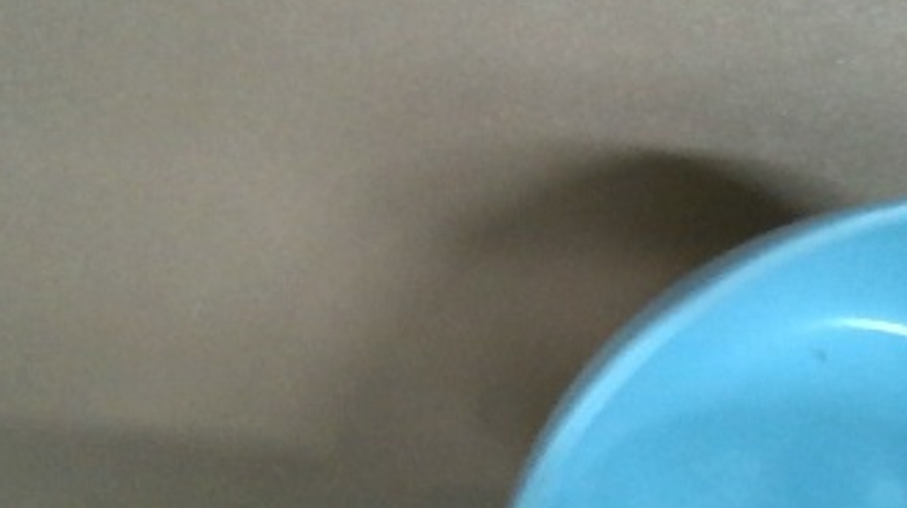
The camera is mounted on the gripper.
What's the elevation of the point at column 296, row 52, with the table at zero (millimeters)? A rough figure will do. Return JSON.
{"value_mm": 0}
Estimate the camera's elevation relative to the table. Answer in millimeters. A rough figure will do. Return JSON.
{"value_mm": 182}
